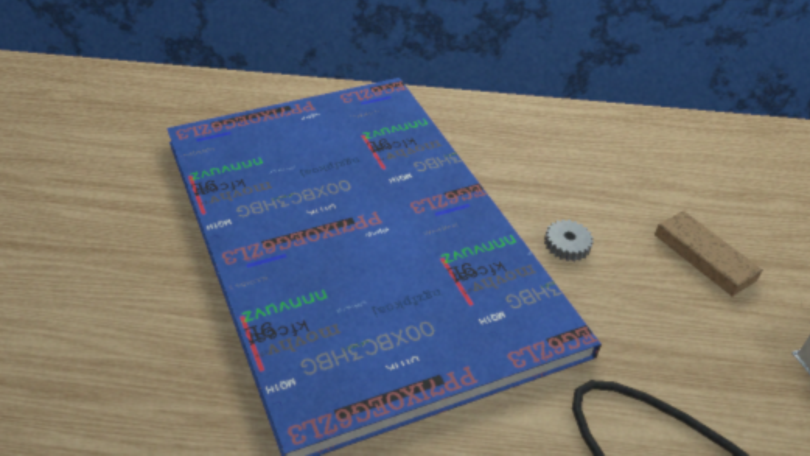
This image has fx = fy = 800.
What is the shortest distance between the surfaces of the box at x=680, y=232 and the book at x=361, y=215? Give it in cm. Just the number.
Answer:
8.4
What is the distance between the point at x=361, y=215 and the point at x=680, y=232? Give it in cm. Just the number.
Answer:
18.7
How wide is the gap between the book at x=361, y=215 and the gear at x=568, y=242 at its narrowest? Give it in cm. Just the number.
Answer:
1.7
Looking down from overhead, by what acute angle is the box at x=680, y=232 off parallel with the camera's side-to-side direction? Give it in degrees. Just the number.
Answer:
54
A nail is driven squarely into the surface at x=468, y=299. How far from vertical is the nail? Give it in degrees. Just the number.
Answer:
0
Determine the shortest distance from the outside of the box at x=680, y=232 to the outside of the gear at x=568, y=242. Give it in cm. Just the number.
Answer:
4.1
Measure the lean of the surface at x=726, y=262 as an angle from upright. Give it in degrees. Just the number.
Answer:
89
